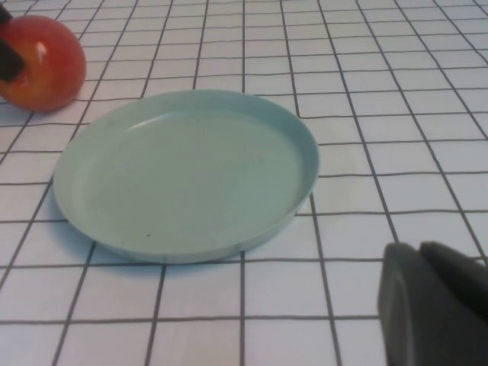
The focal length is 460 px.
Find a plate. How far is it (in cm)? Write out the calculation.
Position in the image: (181, 177)
Opposite edges: (53, 182), (317, 171)
Span in pixels = sqrt((317 - 53)**2 + (182 - 171)**2) = 264 px
Physical span ~ 18.7 cm
Distance = focal length * physical span / span in pixels = 460 * 18.7 / 264 = 32.6 cm
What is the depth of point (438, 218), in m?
0.31
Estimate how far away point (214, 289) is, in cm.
27.4
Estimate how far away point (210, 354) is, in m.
0.24
